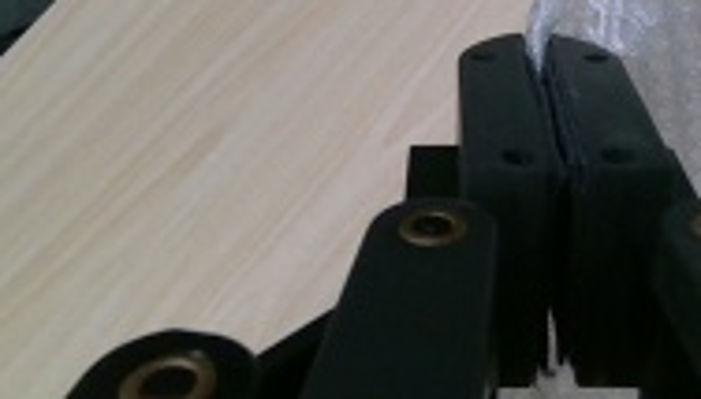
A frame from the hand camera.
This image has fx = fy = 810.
Input: I'd like to know how much farther the point at (24, 13) is than the point at (356, 20) from where the camera is.
a) 1.094 m
b) 2.062 m
c) 3.885 m
d) 0.581 m
Output: a) 1.094 m
Input: Estimate depth: the point at (337, 143).
a) 0.580 m
b) 0.275 m
Output: b) 0.275 m
Input: What distance is the point at (296, 158) from the camera at?
a) 0.157 m
b) 0.280 m
Output: b) 0.280 m
Input: Could you check which is nearer to the camera, the point at (65, 27) or the point at (307, 199)?
a) the point at (65, 27)
b) the point at (307, 199)
Output: b) the point at (307, 199)
